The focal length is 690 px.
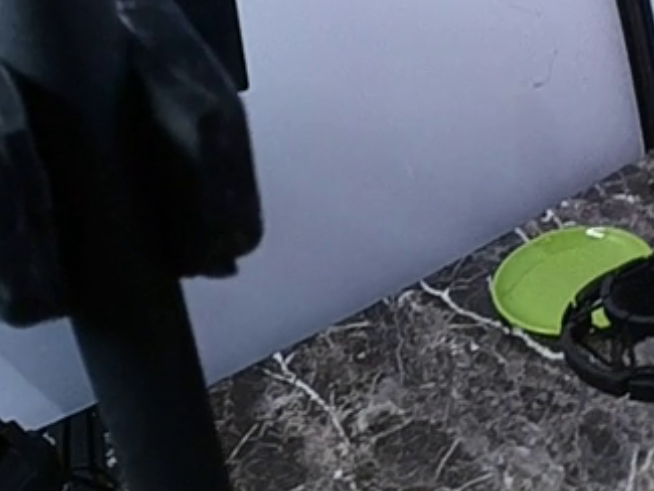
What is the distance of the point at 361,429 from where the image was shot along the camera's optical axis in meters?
0.547

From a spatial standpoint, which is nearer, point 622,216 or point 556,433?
point 556,433

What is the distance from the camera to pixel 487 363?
0.560 metres

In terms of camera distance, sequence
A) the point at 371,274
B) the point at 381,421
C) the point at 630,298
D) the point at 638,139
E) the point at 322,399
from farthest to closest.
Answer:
1. the point at 638,139
2. the point at 371,274
3. the point at 322,399
4. the point at 381,421
5. the point at 630,298

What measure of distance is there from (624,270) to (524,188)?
484 mm

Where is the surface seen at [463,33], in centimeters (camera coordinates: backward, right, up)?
(-67.2, 14.2, 21.3)

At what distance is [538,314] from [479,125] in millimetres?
230

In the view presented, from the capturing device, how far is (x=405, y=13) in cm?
64.4

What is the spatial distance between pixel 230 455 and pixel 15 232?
550 millimetres

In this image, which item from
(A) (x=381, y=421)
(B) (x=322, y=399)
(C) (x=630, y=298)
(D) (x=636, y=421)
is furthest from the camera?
(B) (x=322, y=399)

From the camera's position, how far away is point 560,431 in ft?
1.551

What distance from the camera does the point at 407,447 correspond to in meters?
0.513

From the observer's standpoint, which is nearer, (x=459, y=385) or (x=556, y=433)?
(x=556, y=433)

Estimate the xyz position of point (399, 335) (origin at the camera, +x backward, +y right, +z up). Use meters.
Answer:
(-0.631, 0.067, -0.082)

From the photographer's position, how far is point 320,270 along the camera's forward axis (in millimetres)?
715

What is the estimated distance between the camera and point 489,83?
70.1 centimetres

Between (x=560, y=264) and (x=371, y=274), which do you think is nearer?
(x=560, y=264)

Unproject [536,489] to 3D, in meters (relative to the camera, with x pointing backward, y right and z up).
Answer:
(-0.438, 0.146, -0.164)

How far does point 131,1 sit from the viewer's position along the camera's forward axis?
0.060 metres

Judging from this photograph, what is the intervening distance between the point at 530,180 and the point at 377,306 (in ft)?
0.789

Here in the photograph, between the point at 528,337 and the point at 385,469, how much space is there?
0.169 m

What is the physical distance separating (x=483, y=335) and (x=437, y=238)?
180 millimetres

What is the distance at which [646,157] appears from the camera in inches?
28.76
